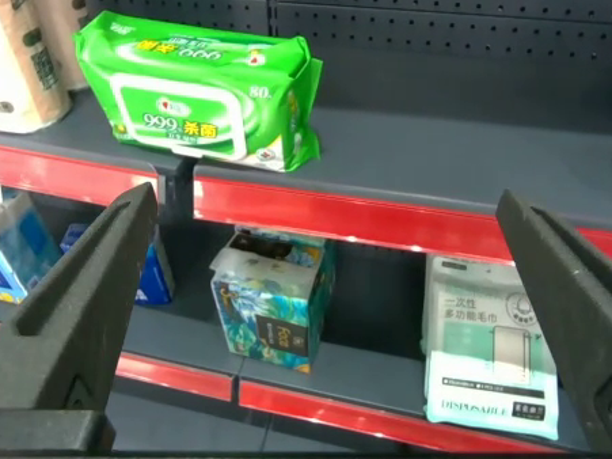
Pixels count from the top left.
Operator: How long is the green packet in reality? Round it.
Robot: ~19 cm.
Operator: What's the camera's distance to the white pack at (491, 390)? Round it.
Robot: ~62 cm.
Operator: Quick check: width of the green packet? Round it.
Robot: ~11 cm.
